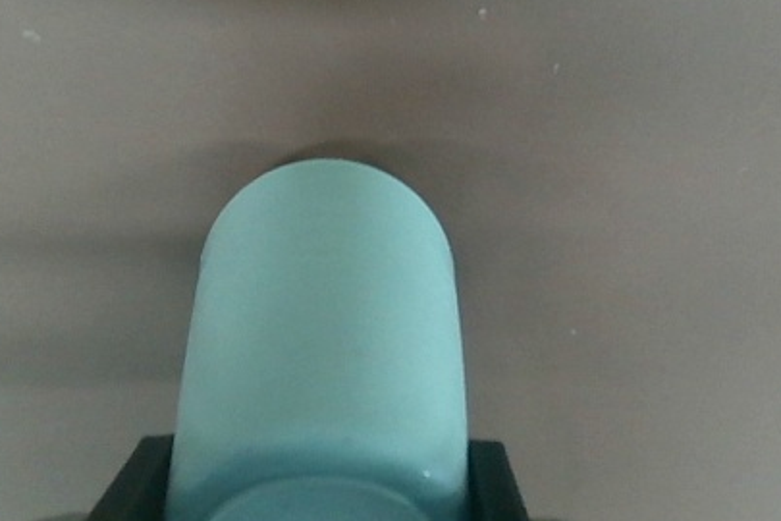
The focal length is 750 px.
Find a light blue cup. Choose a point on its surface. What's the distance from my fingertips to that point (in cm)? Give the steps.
Where the fingertips would meet: at (327, 477), depth ≈ 16.4 cm
Light blue cup: at (319, 462), depth ≈ 12.0 cm
Forward = object depth - fingertip depth = 12.0 - 16.4 = -4.4 cm
Right of the fingertips ≈ 0.2 cm
Down from the fingertips ≈ -1.9 cm
Total distance = sqrt(forward^2 + right^2 + down^2) = sqrt((-4.4)^2 + 0.2^2 + (-1.9)^2) = 4.8 cm
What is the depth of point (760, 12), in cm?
19.2
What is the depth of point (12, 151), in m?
0.205
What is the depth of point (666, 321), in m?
0.236
